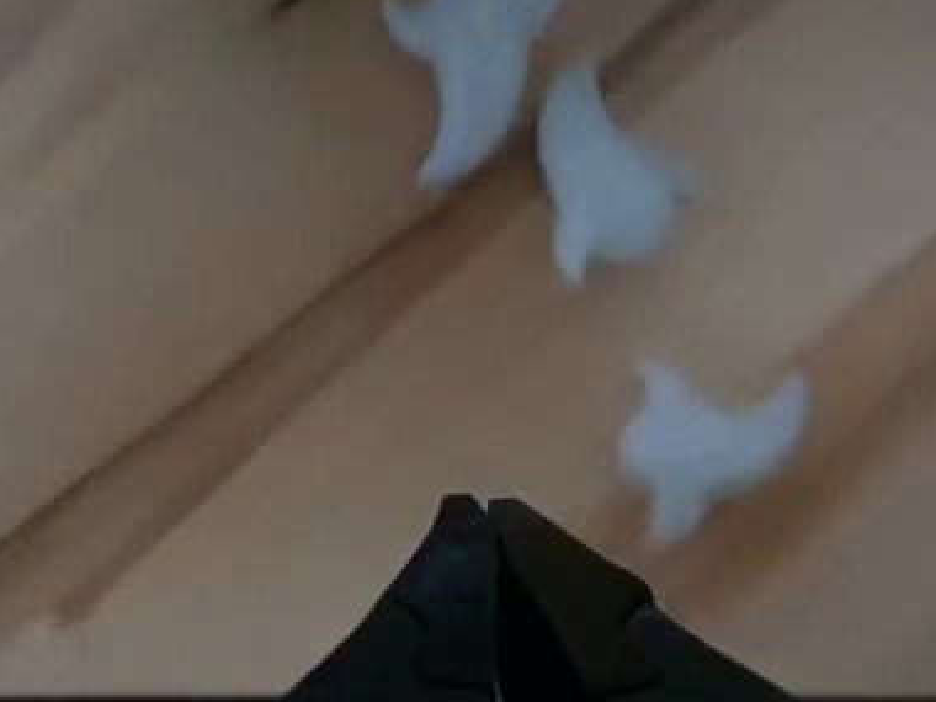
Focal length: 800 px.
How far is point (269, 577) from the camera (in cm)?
13.3
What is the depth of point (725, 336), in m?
0.12
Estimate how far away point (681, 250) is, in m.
0.12
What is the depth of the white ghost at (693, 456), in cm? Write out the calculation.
Real size ≈ 2.6 cm
Edge pixels: (618, 451), (781, 462)
Apparent size = sqrt((781 - 618)^2 + (462 - 451)^2) = 163 px
Depth = focal length * real size / apparent size = 800 * 2.6 / 163 = 12.8 cm
